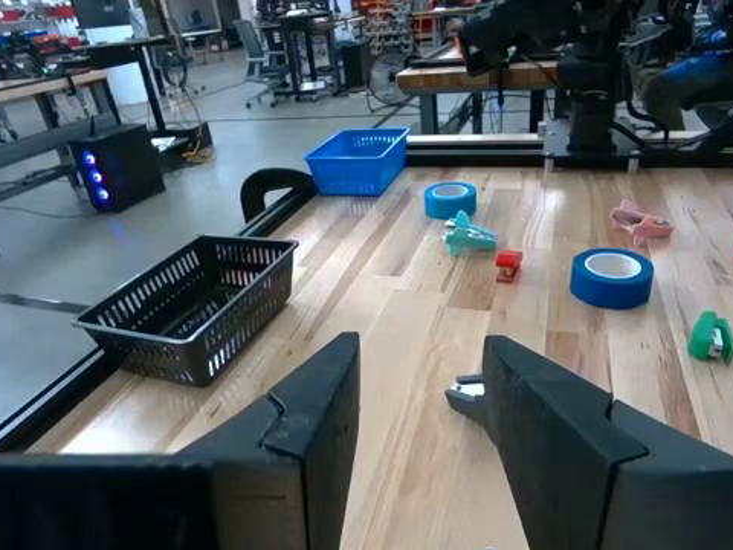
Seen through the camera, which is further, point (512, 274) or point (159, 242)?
point (159, 242)

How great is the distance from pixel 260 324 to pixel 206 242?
0.363ft

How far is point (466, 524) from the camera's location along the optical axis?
24.8 centimetres

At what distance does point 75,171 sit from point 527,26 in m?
3.749

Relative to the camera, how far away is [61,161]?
3.544 meters

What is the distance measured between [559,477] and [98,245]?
10.534ft

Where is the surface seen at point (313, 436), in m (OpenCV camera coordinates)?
(-0.007, 0.021, 0.065)

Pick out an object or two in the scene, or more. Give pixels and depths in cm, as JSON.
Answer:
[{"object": "staple remover", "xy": [464, 393], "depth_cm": 31.0}]

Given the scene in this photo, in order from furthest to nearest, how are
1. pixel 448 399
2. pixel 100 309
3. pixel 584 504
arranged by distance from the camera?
1. pixel 100 309
2. pixel 448 399
3. pixel 584 504

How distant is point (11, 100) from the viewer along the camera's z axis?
2.898 m

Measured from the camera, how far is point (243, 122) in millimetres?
5160

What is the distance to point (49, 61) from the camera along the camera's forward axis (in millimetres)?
3369

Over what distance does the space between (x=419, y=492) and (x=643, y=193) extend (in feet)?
1.617

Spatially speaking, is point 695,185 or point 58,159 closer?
point 695,185

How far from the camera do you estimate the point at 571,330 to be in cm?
37.4

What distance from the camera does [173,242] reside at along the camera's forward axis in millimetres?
2781

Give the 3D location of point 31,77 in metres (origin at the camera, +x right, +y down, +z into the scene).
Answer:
(-2.120, -1.251, 3.165)

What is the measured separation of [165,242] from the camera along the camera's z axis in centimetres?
279.3
